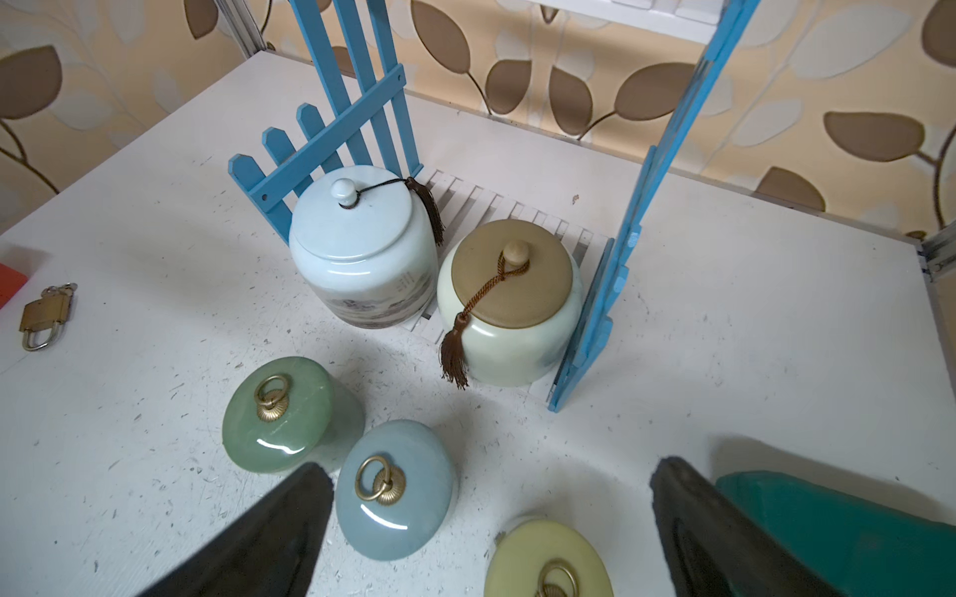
What vertical correction in the tool frame aligns the tool tip with the yellow-green canister?
5.6 in down

Should the jaws be shifted right to match up with the yellow-green canister?
Yes

Is the yellow-green canister still farther away than 3 in along the line the tool tip is pointing?
No

